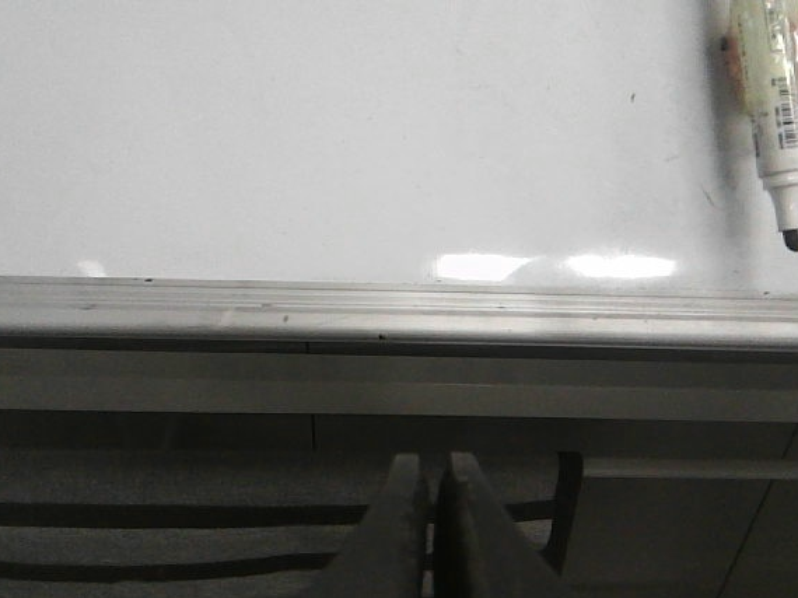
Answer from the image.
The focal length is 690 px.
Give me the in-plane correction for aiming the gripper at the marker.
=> 11.0 cm to the right, 7.4 cm up
